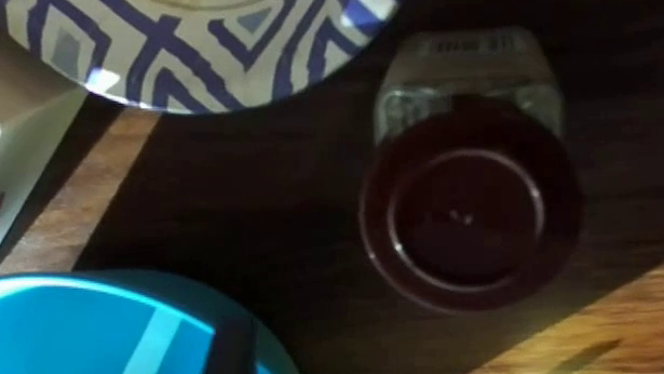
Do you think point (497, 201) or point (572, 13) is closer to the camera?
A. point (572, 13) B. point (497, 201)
B
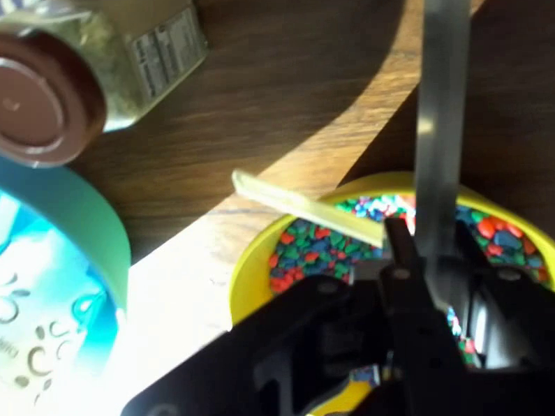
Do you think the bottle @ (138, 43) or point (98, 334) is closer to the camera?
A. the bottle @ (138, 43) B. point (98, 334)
A
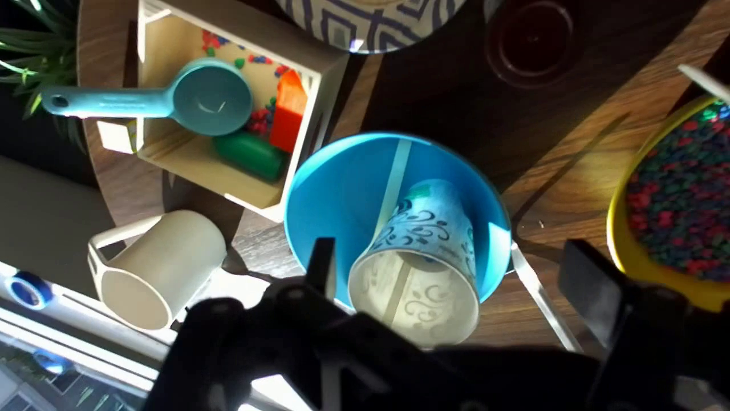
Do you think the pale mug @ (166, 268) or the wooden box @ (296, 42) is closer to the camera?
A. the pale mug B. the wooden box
B
